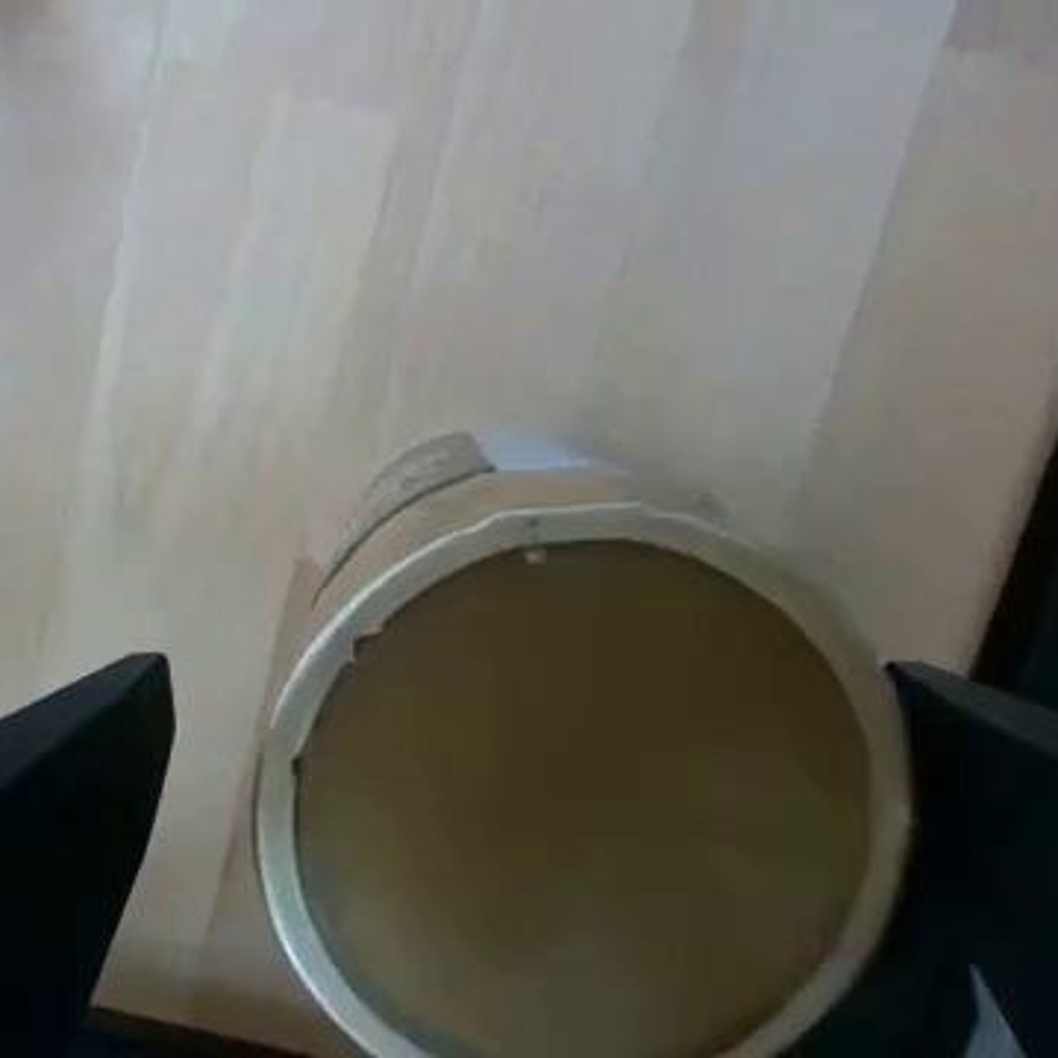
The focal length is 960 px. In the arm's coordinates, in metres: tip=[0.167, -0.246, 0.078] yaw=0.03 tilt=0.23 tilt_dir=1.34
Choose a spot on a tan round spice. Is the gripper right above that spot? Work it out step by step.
Tan round spice: at (583, 765)
Going straight down, the gripper lands at: (502, 705)
Gap right in the image ≈ 0.003 m
Gap up in the image ≈ 0.003 m
Image right, in the arm's axes = (cos(yaw), sin(yaw)) = (cos(0.03), sin(0.03)) = (1.000, 0.030)
Image up, in the arm's axes = (-sin(yaw), cos(yaw)) = (-0.030, 1.000)
Move = gap right · image right + gap up · image up = 0.003 · (1.000, 0.030) + 0.003 · (-0.030, 1.000) = (0.003, 0.003) m
New position = tip + move = (0.167, -0.246) + (0.003, 0.003) = (0.170, -0.243) m
Distance to move = √(0.003² + 0.003²) = 0.004 m
Lined up (within 0.02 m)? 0.004 < 0.02, so yes
